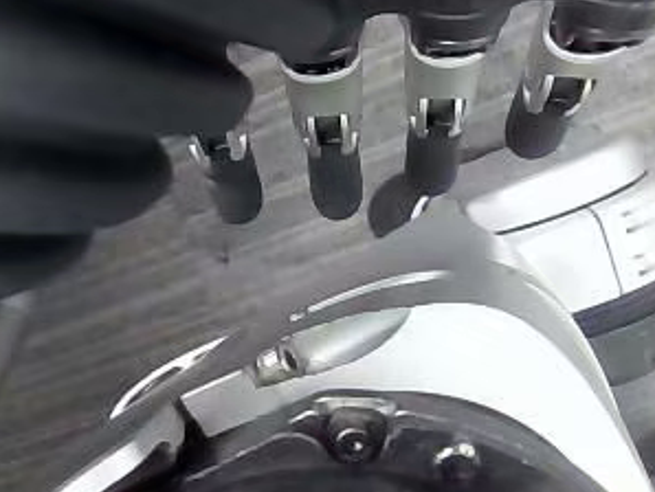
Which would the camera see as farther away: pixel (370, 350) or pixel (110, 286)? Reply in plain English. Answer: Comparing pixel (370, 350) with pixel (110, 286), the object at greater depth is pixel (110, 286).
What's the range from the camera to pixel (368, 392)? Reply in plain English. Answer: In this image, the depth of pixel (368, 392) is roughly 78 mm.
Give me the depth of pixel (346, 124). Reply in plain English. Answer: The distance between the camera and pixel (346, 124) comes out to 192 mm.
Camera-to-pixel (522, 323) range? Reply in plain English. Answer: In camera coordinates, pixel (522, 323) has a depth of 120 mm.
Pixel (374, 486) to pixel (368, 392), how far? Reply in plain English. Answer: A straight line from pixel (374, 486) to pixel (368, 392) would be 17 mm long.
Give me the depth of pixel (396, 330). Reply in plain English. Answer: The distance between the lens and pixel (396, 330) is 80 mm.
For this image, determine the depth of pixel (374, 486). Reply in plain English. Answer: From the look of it, pixel (374, 486) is 62 mm from the camera.
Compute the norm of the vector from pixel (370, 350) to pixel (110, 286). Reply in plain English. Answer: The real-world distance between pixel (370, 350) and pixel (110, 286) is approximately 608 mm.
